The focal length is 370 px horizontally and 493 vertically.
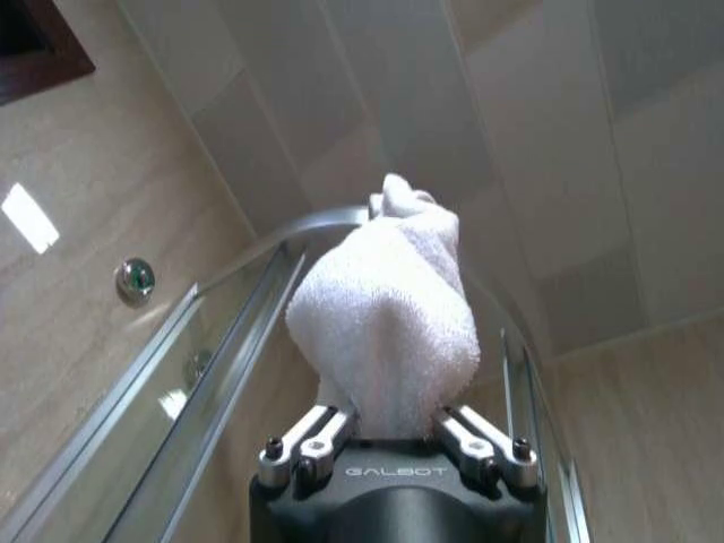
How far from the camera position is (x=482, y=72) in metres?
1.021

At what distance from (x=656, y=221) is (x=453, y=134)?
2.092 ft

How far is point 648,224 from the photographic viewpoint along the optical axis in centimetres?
111.4

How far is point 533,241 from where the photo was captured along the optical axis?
1202 millimetres

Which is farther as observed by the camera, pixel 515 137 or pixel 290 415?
pixel 290 415

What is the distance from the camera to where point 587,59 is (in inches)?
37.99

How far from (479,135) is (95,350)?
3.565 ft

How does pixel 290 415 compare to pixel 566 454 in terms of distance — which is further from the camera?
pixel 290 415

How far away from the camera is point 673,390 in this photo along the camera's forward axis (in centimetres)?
112.2

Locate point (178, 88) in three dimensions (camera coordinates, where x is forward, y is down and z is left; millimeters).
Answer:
(1213, -458, 632)

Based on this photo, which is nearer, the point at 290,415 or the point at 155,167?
the point at 155,167

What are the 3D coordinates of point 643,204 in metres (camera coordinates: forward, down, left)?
(1.092, -0.154, -0.805)

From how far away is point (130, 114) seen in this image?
3.542 feet

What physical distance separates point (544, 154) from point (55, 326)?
1280 mm

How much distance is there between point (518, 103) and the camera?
1039 millimetres

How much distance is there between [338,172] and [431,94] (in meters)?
0.349

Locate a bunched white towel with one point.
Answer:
(385, 311)

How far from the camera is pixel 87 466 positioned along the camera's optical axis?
758 millimetres
